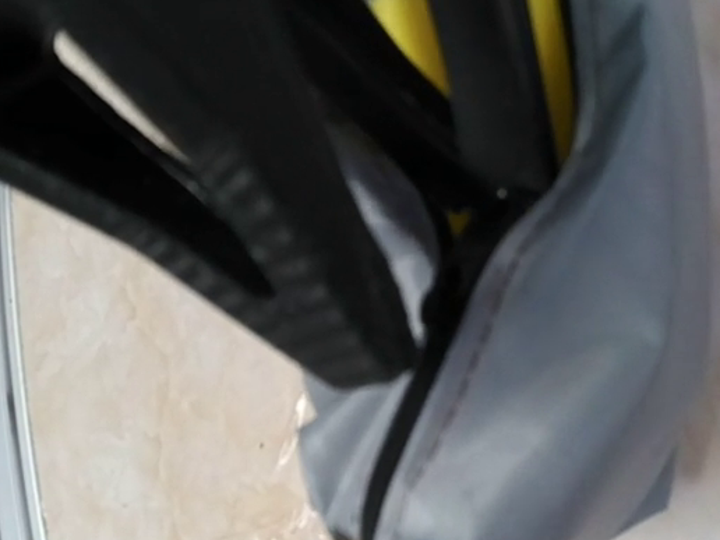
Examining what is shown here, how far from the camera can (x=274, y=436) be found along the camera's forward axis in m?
0.243

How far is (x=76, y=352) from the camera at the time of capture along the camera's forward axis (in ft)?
1.022

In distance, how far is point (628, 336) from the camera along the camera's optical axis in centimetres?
8.7

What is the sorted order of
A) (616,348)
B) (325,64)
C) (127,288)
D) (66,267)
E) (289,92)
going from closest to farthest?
(289,92)
(616,348)
(325,64)
(127,288)
(66,267)

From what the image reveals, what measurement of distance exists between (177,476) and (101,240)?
0.377ft

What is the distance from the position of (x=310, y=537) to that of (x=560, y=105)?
0.586 ft

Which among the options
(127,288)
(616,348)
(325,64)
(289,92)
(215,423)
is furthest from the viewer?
(127,288)

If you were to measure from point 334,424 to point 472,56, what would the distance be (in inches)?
2.31

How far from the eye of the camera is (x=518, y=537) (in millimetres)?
85

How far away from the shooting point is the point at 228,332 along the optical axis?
0.262 meters

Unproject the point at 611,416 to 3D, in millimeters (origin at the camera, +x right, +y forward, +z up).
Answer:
(32, 86, -18)

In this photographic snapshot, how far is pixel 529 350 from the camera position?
0.291ft

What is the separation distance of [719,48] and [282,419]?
0.181 meters

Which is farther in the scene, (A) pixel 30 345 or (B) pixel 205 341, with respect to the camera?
(A) pixel 30 345

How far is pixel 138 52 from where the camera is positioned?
0.180 feet

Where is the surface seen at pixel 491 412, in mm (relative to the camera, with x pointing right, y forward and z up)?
(17, 88, -18)

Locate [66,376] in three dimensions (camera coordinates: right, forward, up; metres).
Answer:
(-0.136, 0.313, -0.048)

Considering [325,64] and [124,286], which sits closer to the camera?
[325,64]

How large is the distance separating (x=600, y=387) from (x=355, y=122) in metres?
0.055

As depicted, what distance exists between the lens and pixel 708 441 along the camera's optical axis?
0.169 metres

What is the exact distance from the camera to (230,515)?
248mm

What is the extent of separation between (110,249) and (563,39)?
254 millimetres
